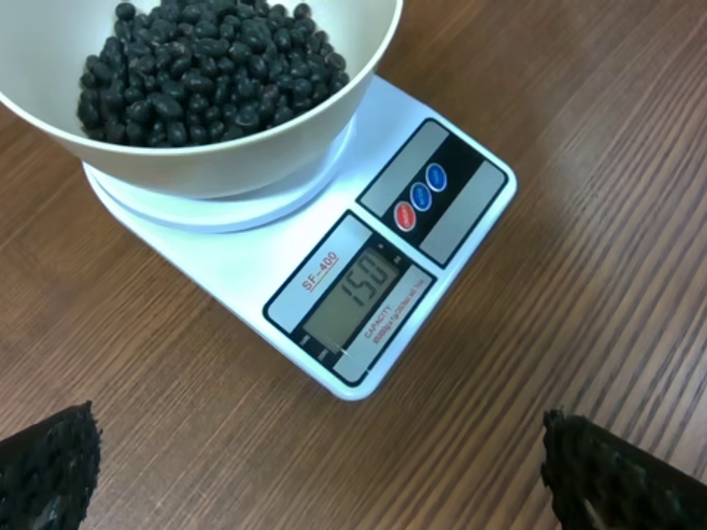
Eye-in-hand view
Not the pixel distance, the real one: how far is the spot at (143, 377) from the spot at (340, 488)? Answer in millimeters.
I'd say 106 mm.
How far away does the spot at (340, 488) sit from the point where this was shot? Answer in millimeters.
Roughly 214 mm from the viewpoint.
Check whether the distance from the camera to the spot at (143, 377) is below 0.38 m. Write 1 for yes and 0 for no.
1
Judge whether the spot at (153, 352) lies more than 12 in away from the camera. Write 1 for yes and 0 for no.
0
